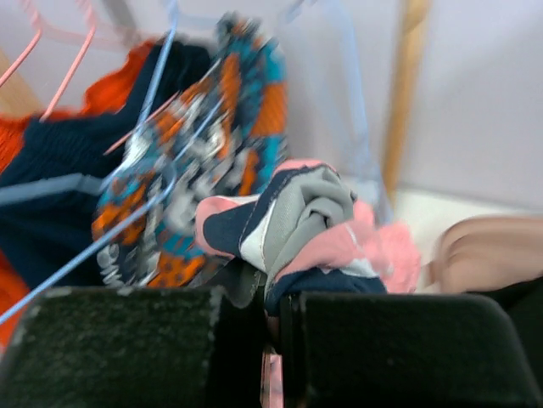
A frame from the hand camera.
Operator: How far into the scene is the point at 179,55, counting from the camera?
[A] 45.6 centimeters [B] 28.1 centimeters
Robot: A
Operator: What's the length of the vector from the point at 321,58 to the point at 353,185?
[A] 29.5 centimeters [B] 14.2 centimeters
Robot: A
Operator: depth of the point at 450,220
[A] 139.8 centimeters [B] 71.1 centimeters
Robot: B
